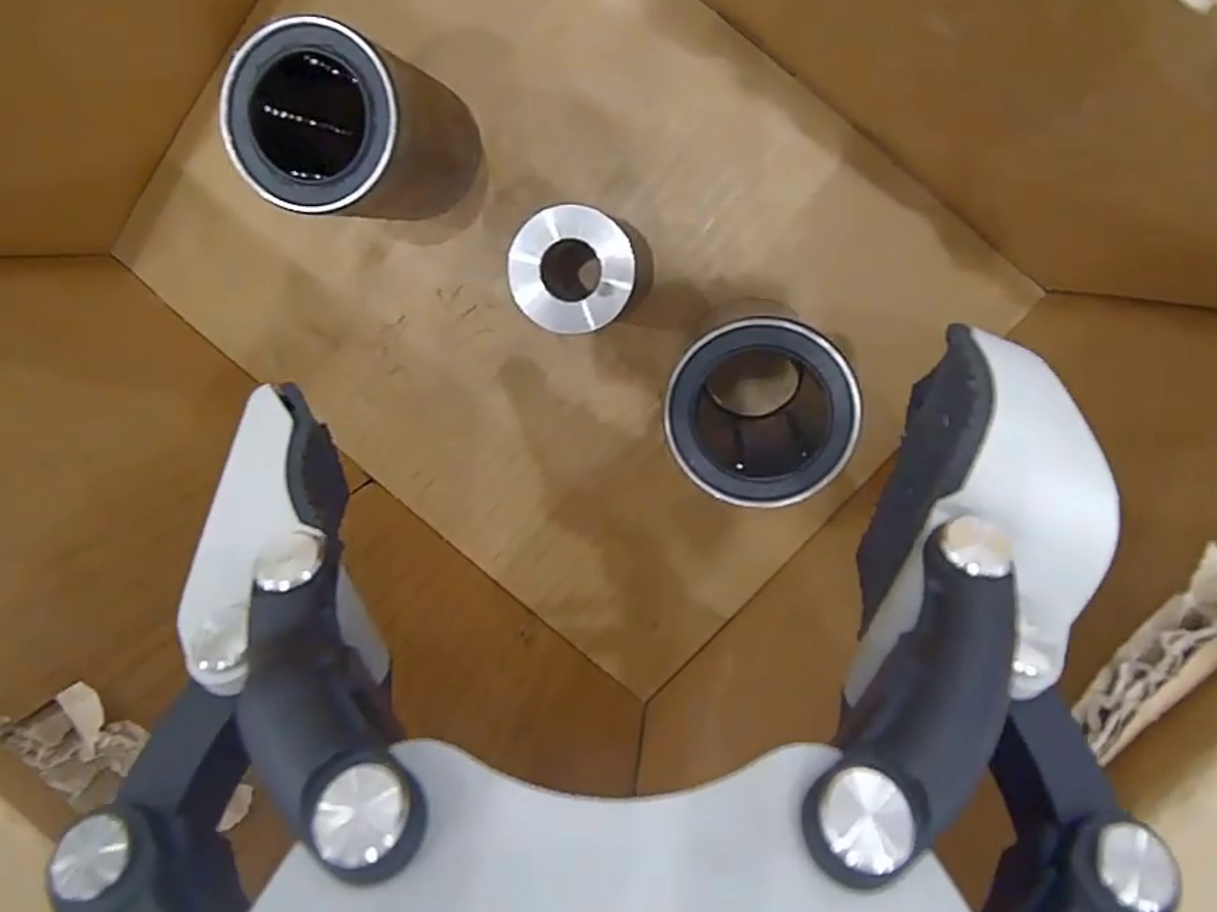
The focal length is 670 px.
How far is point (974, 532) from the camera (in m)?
0.079
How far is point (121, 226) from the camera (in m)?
0.258
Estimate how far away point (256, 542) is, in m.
0.086
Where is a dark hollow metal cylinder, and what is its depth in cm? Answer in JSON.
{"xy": [326, 122], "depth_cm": 20.4}
